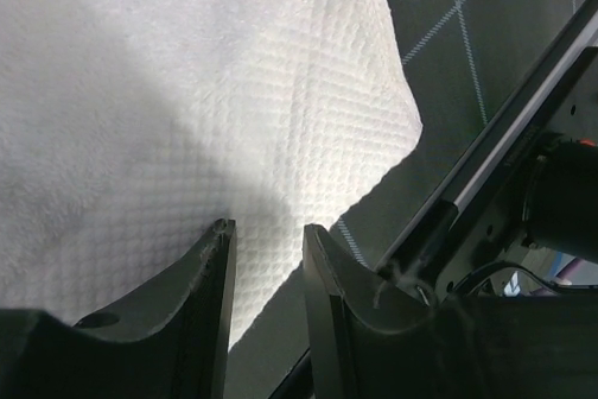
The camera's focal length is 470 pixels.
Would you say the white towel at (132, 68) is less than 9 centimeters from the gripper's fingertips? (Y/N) Y
